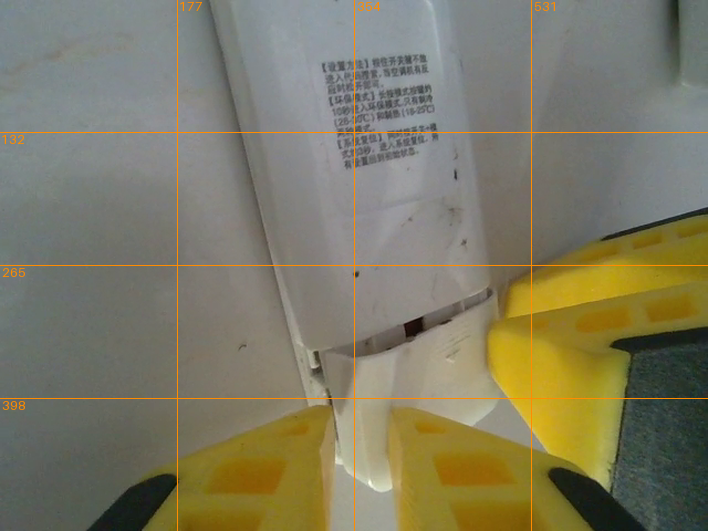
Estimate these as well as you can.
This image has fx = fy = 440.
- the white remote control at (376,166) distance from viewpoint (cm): 9.0
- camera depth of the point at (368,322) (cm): 9.3
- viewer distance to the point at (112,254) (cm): 8.3
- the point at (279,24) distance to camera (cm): 7.9
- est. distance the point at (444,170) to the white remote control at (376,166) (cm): 1.8
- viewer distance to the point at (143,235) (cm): 8.5
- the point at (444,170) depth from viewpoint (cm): 9.8
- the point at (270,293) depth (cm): 9.9
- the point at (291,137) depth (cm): 8.2
